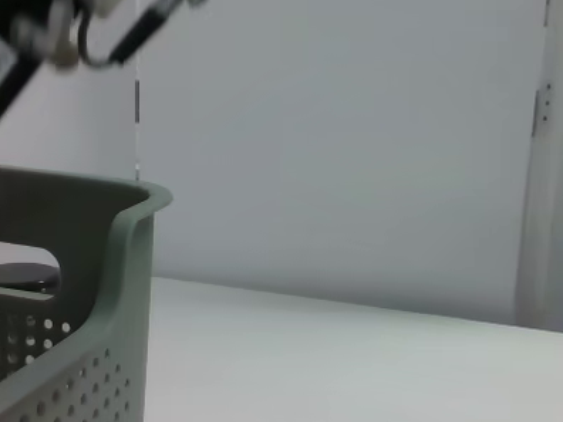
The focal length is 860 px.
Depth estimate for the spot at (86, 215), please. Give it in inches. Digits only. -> 15.7
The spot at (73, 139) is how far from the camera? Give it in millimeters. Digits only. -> 821
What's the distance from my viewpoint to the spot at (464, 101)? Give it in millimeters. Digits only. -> 817
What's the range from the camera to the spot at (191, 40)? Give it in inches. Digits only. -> 33.8
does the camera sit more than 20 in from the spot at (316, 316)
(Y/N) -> Y
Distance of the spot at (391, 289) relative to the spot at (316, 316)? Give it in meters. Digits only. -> 0.102
